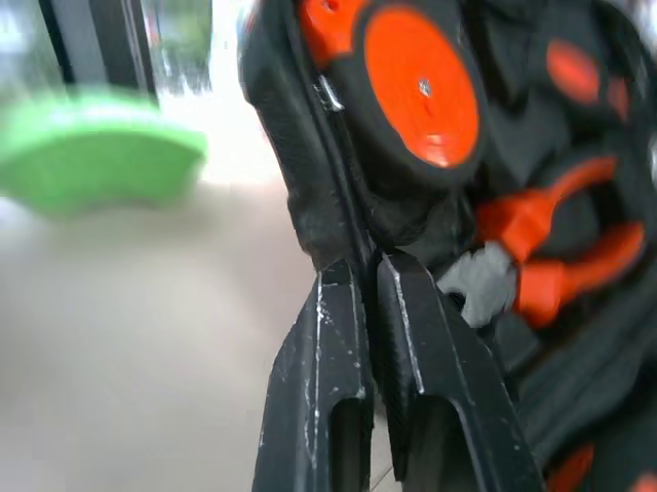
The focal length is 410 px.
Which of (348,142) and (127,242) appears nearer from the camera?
(348,142)

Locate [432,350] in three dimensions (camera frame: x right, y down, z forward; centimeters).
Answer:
(1.6, 1.6, 6.3)

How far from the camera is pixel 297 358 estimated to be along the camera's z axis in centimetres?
6.4

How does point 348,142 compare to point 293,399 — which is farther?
point 348,142

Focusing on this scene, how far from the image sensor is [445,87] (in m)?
0.11

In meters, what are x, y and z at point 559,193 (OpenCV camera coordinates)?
(0.079, -0.018, 0.137)

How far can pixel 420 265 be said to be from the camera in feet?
0.29

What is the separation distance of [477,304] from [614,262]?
0.07 metres

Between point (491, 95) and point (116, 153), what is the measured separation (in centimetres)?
20.3

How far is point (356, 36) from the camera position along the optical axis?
90mm

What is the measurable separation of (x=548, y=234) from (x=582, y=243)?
0.04 meters

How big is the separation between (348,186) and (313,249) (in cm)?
2.1

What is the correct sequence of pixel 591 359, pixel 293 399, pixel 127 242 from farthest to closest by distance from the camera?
pixel 127 242, pixel 591 359, pixel 293 399

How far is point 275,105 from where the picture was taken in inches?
3.57

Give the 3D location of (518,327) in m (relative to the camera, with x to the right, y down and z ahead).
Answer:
(0.059, 0.025, 0.126)

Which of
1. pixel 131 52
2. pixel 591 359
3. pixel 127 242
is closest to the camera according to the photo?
pixel 591 359

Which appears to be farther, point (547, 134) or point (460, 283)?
point (547, 134)

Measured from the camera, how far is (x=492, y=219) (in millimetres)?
128

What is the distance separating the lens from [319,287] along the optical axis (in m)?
0.08

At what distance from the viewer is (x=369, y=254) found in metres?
0.10

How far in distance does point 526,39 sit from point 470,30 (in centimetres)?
2.9

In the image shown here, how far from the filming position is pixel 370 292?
92 mm
